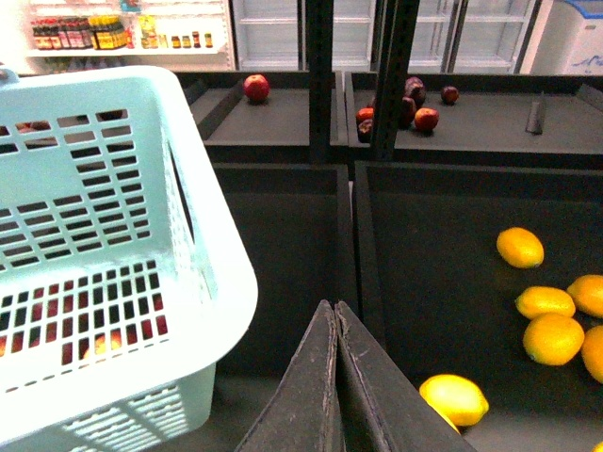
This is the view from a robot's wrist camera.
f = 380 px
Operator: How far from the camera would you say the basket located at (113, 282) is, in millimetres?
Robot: 391 millimetres
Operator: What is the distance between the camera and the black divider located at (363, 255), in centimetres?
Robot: 63.6 centimetres
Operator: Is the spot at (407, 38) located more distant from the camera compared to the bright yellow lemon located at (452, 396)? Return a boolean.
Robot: true
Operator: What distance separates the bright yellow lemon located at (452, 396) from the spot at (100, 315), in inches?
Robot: 16.2 inches
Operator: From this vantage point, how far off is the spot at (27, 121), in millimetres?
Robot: 302 millimetres
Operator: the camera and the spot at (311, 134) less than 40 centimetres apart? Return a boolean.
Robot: false
